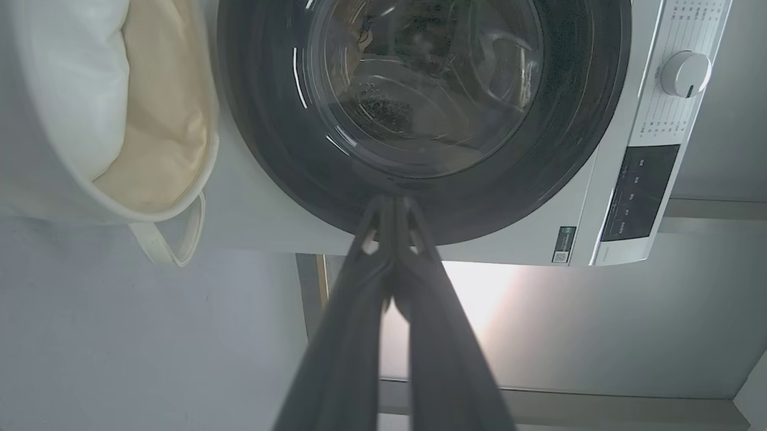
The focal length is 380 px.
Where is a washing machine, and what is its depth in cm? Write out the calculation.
Pixel: (466, 44)
Endpoints: (216, 74), (707, 82)
Span in pixels = √((707 − 216)² + (82 − 74)²) = 491 px
Real span ≈ 60.7 cm
Depth = focal length × real span / span in pixels = 380 × 60.7 / 491 = 47.0 cm
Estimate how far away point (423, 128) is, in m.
0.526
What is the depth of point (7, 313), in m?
0.445
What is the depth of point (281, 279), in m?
1.388
